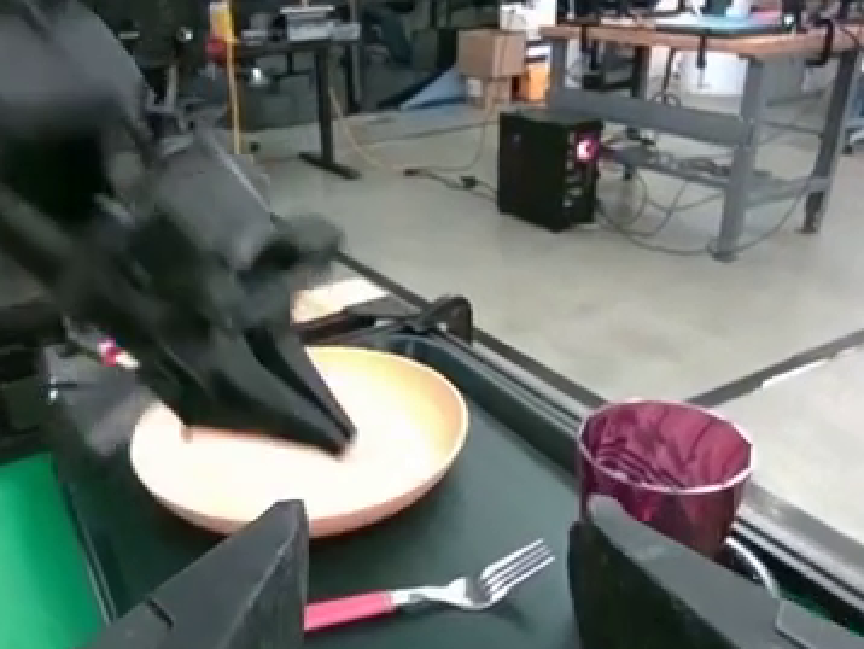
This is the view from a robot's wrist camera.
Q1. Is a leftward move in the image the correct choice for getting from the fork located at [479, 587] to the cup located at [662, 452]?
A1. no

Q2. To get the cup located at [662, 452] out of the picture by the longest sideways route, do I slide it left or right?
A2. left

